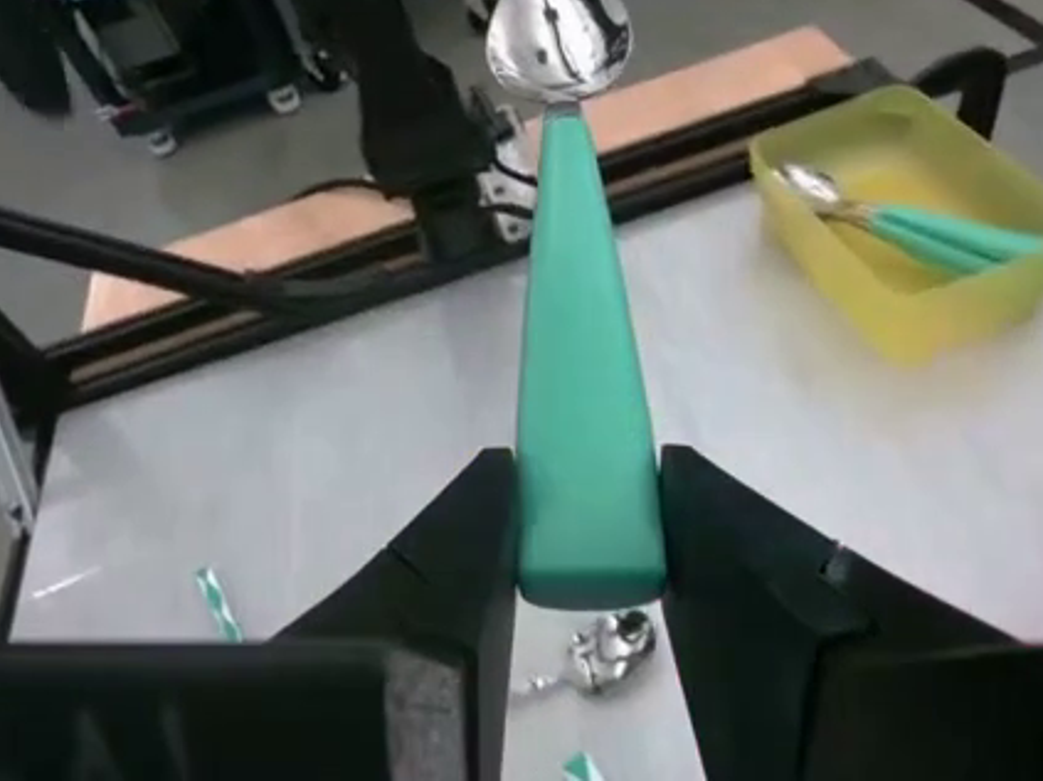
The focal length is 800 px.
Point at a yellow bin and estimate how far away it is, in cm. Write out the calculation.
Pixel: (901, 153)
Edge pixels: (774, 129), (1026, 315)
Apparent size = √((1026 - 774)² + (315 - 129)²) = 313 px
True size ≈ 20.5 cm
Depth = focal length × true size / apparent size = 800 × 20.5 / 313 = 52.4 cm
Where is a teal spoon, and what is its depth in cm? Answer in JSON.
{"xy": [593, 567], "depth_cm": 9.2}
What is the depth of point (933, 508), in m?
0.432
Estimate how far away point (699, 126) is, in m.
0.674
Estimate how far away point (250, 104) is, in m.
2.748
